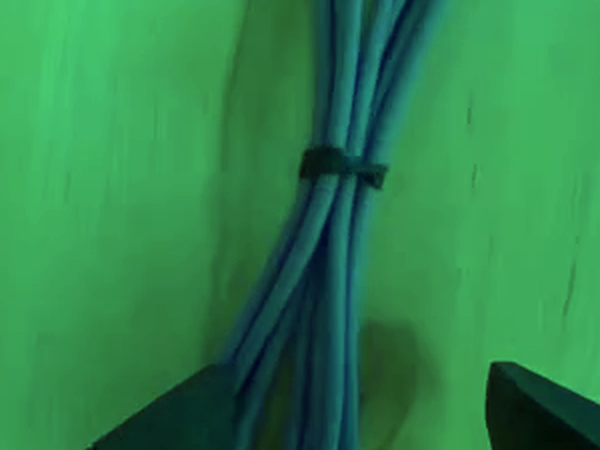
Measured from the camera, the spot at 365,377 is 112 mm away.
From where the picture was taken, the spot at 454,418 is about 112 mm away.
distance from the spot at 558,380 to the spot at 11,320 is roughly 97 mm
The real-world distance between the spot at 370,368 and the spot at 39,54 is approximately 80 mm.
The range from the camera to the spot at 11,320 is 112 mm.
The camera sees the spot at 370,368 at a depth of 112 mm.
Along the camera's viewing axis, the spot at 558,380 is 113 mm out.
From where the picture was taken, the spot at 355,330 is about 106 mm away.
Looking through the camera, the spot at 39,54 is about 116 mm away.
